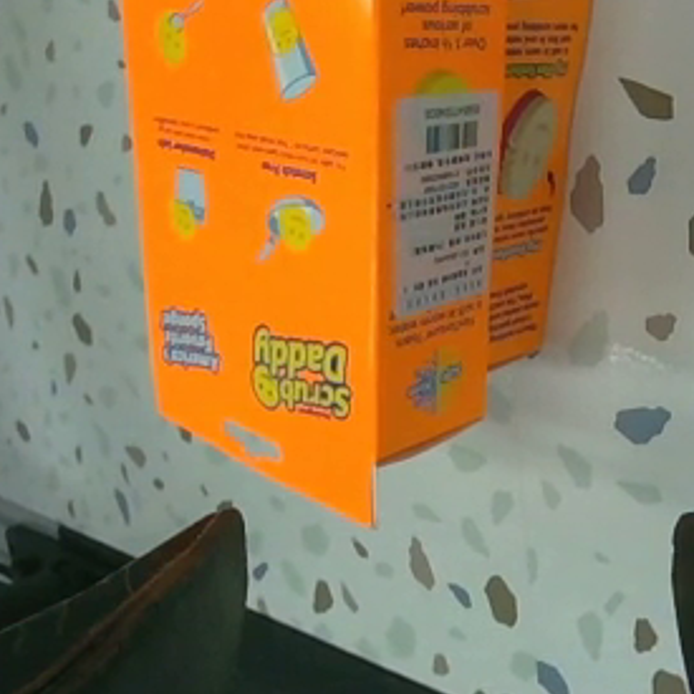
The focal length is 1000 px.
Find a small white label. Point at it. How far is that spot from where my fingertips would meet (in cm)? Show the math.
Where the fingertips would meet: at (457, 536), depth ≈ 14.9 cm
Small white label: at (442, 129), depth ≈ 22.4 cm
Ahead = object depth - fingertip depth = 22.4 - 14.9 = 7.5 cm
Right of the fingertips ≈ -0.4 cm
Down from the fingertips ≈ -8.3 cm
Total distance = sqrt(ahead^2 + right^2 + down^2) = sqrt(7.5^2 + (-0.4)^2 + (-8.3)^2) = 11.2 cm
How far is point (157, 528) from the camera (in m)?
0.527
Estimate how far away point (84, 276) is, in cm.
50.8
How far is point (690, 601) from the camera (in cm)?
13.9
